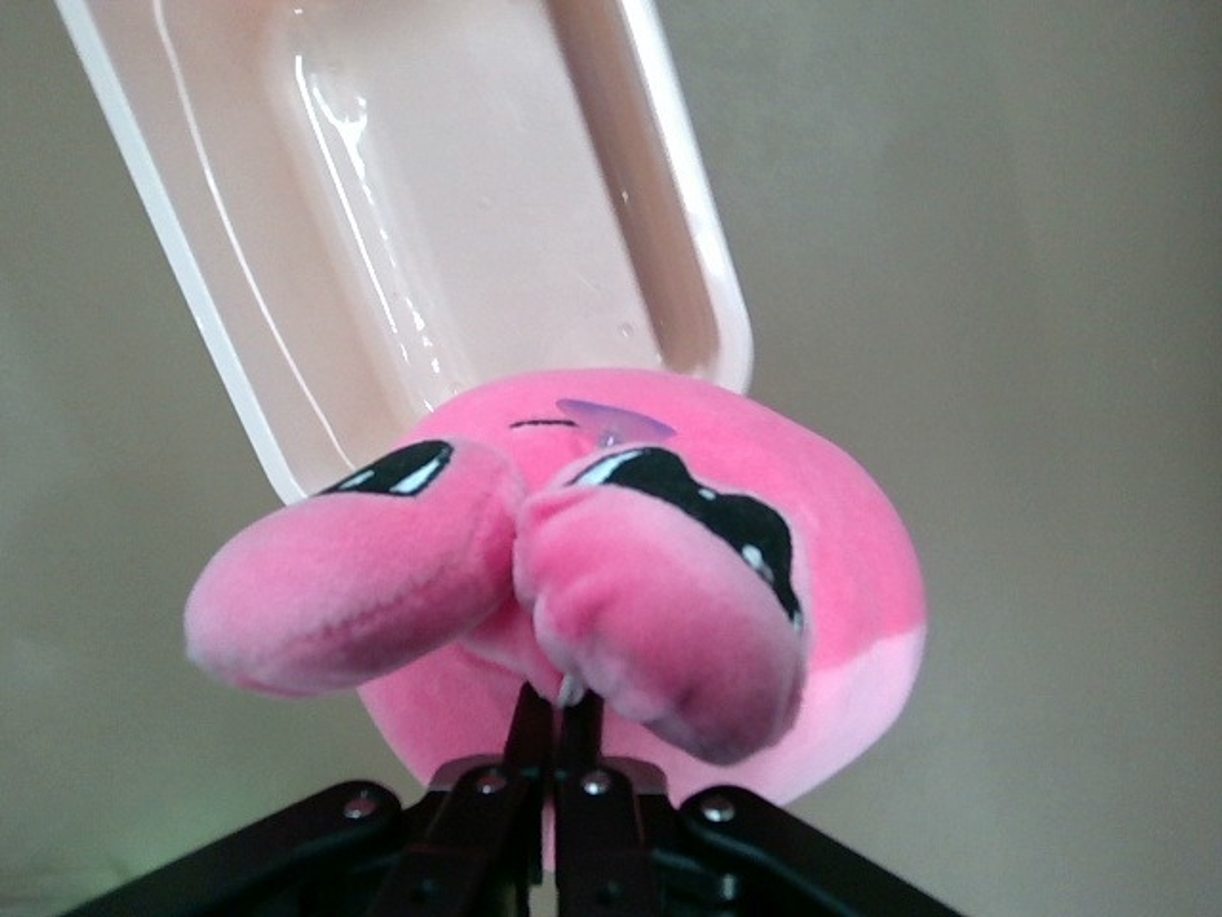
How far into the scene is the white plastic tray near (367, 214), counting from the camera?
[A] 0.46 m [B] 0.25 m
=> A
